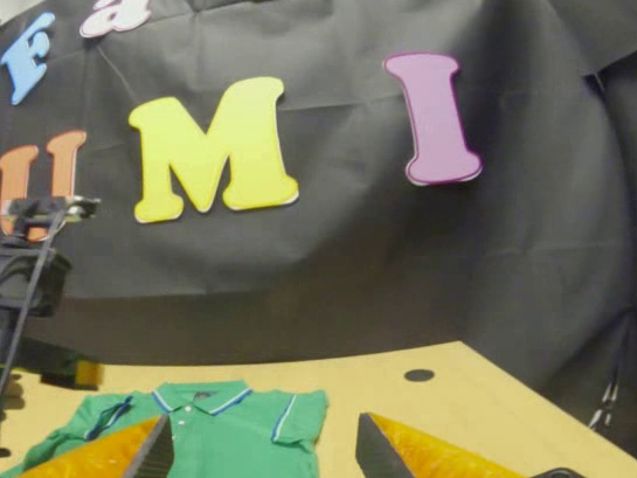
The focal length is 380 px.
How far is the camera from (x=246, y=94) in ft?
2.392

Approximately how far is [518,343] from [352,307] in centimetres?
37.0

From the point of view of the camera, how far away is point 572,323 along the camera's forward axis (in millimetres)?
648

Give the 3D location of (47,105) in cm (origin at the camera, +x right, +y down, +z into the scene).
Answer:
(-70.9, -42.7, 75.8)

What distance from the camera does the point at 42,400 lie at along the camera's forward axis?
49.6 cm

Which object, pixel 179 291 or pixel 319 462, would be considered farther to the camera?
pixel 179 291

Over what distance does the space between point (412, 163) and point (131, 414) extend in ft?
2.272

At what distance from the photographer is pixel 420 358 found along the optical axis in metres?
0.699

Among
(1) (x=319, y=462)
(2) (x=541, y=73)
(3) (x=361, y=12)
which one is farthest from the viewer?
(3) (x=361, y=12)

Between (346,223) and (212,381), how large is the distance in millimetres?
424

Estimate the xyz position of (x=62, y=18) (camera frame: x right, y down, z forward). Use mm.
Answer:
(-774, -837, 790)

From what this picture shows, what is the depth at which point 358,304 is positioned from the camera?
725 millimetres

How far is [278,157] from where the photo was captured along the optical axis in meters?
0.713

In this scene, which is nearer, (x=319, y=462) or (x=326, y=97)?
(x=319, y=462)

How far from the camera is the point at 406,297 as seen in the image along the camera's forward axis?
72.8 cm

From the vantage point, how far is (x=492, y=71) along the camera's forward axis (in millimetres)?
689

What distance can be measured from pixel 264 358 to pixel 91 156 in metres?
0.652

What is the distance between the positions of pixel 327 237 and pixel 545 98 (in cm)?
61.6

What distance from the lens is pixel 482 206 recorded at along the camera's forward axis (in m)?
0.696

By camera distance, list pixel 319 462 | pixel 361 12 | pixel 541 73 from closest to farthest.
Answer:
pixel 319 462
pixel 541 73
pixel 361 12

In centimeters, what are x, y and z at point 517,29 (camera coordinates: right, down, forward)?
(51.3, -58.1, 69.0)

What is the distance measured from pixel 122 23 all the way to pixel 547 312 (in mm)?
1321
